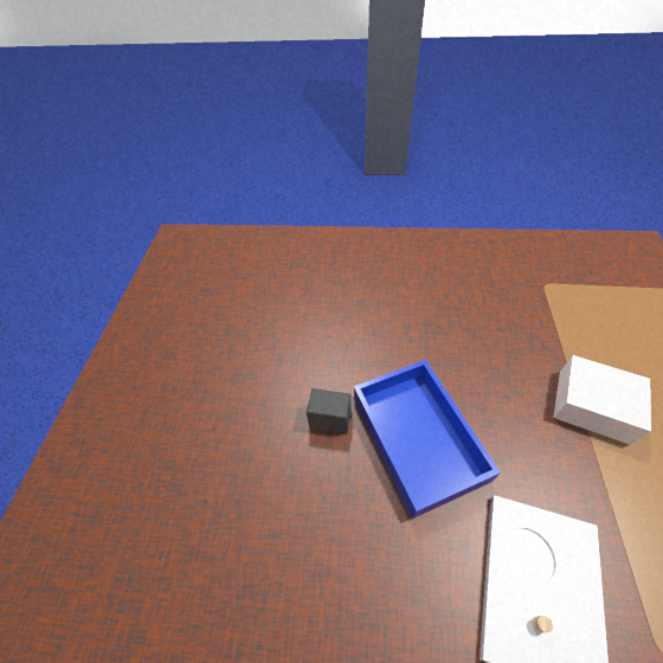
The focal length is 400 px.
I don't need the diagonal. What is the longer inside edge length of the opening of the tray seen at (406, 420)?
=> 12.5 cm
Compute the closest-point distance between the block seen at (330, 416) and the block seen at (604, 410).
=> 21.5 cm
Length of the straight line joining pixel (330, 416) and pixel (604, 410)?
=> 26.8 cm
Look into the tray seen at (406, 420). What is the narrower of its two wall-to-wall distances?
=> 7.7 cm
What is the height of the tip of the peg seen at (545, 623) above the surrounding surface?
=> 1.3 cm
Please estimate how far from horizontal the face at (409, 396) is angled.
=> 0 deg
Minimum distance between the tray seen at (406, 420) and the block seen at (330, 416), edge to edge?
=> 0.8 cm
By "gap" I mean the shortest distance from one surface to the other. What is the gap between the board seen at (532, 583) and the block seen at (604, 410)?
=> 9.8 cm
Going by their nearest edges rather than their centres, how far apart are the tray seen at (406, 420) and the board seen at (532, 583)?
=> 1.2 cm
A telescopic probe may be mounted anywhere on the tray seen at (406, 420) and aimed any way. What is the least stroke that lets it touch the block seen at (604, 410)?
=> 9.9 cm
